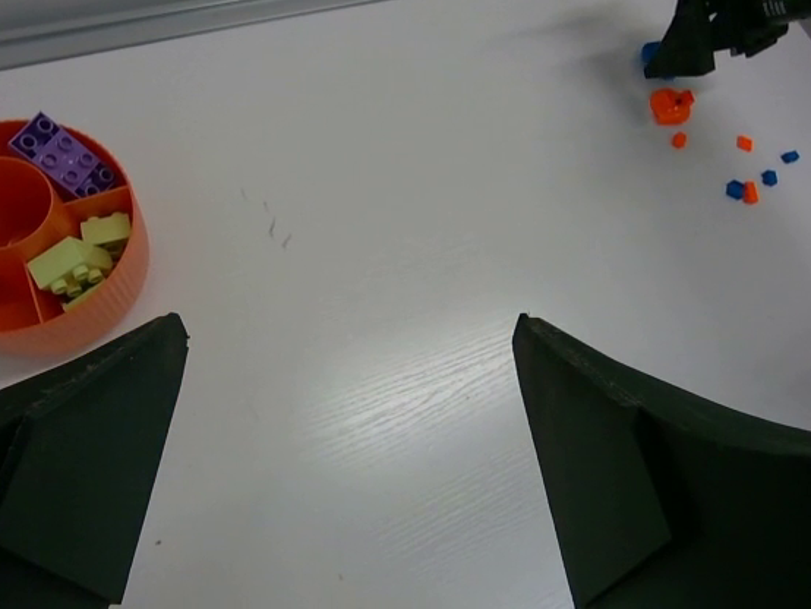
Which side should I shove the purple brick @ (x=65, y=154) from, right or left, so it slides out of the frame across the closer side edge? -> right
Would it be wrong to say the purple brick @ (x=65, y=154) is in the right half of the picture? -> yes
